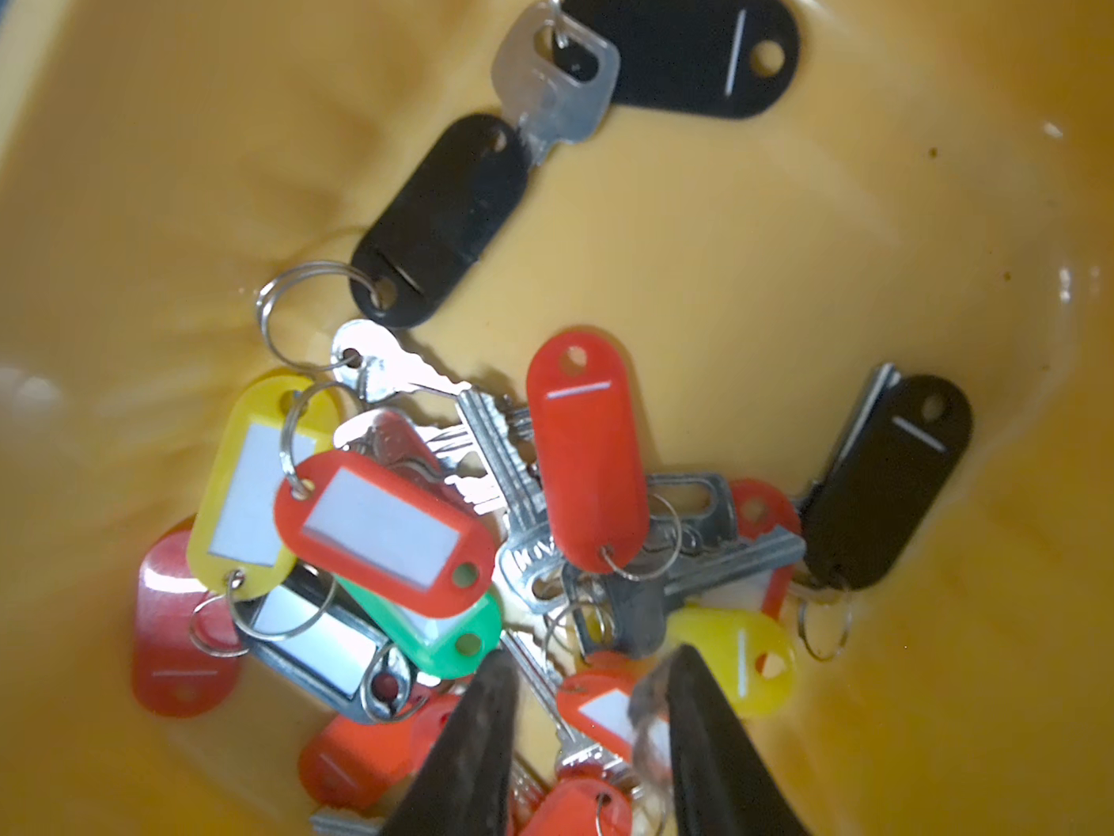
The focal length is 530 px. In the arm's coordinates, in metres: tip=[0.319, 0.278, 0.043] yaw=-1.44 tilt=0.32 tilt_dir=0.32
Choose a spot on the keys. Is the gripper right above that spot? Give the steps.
Keys: pixel (521, 496)
Going straight down, the gripper lands at: (602, 590)
Gap right in the image ≈ -0.019 m
Gap up in the image ≈ 0.018 m
Image right, in the arm's axes = (cos(yaw), sin(yaw)) = (cos(-1.44), sin(-1.44)) = (0.130, -0.991)
Image up, in the arm's axes = (-sin(yaw), cos(yaw)) = (0.991, 0.130)
Move = gap right × image right + gap up × image up = -0.019 × (0.130, -0.991) + 0.018 × (0.991, 0.130) = (0.015, 0.021) m
New position = tip + move = (0.319, 0.278) + (0.015, 0.021) = (0.334, 0.299) m
Distance to move = √(0.015² + 0.021²) = 0.026 m
Lined up (within 0.02 m)? 0.026 ≥ 0.02, so no
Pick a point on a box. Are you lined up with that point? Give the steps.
Box: pixel (997, 214)
Going straight down, the gripper lands at: (602, 590)
Gap right in the image ≈ 0.080 m
Gap up in the image ≈ 0.076 m
Image right, in the arm's axes = (cos(yaw), sin(yaw)) = (cos(-1.44), sin(-1.44)) = (0.130, -0.991)
Image up, in the arm's axes = (-sin(yaw), cos(yaw)) = (0.991, 0.130)
Move = gap right × image right + gap up × image up = 0.080 × (0.130, -0.991) + 0.076 × (0.991, 0.130) = (0.086, -0.069) m
New position = tip + move = (0.319, 0.278) + (0.086, -0.069) = (0.405, 0.209) m
Distance to move = √(0.086² + (-0.069)²) = 0.110 m
Lined up (within 0.02 m)? 0.110 ≥ 0.02, so no
